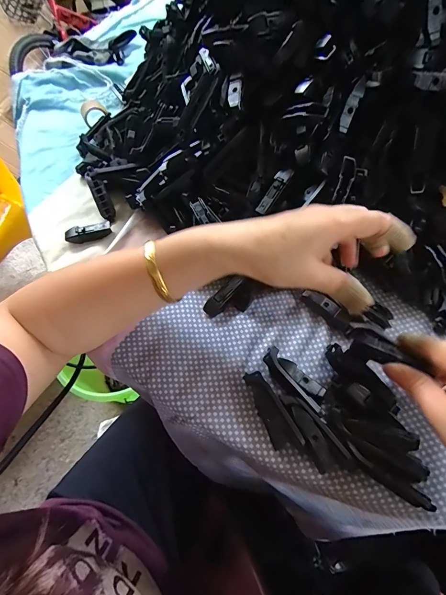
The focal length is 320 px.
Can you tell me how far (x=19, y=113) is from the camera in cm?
52.4

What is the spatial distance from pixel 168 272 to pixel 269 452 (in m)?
0.17

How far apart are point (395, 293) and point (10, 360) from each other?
1.158ft

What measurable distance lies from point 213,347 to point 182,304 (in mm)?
55

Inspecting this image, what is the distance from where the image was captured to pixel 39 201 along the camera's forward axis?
0.42 m

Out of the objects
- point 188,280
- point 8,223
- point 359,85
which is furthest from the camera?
point 8,223

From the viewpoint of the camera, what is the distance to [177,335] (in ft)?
1.03

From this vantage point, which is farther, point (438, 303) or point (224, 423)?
point (438, 303)

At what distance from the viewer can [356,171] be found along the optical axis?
0.992ft

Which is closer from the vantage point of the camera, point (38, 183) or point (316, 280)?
point (316, 280)

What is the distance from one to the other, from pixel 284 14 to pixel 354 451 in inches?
15.42

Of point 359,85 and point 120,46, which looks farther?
point 120,46

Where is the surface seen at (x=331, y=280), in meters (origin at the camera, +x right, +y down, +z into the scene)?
(0.078, -0.012, 0.233)

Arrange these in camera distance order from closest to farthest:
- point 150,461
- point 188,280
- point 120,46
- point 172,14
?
1. point 188,280
2. point 172,14
3. point 150,461
4. point 120,46

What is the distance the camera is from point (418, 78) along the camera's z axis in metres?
0.28

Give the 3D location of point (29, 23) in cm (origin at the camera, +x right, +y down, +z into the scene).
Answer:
(-101.9, -144.6, 170.5)

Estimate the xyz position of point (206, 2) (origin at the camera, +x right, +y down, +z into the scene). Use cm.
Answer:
(-1.9, -33.4, 36.6)

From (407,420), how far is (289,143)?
27.4cm

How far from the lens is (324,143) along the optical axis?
12.33 inches

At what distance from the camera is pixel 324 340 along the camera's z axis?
1.011ft

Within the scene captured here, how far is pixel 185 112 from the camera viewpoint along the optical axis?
33.0 centimetres

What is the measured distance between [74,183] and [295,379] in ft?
1.22

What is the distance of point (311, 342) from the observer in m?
0.31
